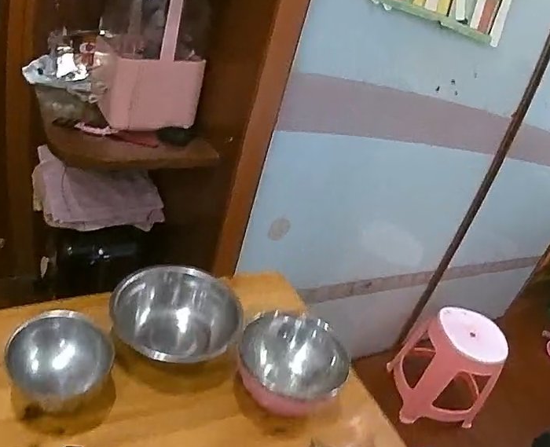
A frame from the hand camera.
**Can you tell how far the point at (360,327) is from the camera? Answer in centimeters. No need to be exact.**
144 cm.

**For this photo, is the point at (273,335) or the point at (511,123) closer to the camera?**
The point at (273,335).

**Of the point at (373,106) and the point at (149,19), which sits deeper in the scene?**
The point at (373,106).

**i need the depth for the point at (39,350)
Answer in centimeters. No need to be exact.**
43 cm.

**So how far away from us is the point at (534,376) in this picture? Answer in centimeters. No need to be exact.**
175 cm.

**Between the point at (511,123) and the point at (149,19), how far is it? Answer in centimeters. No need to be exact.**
94 cm.

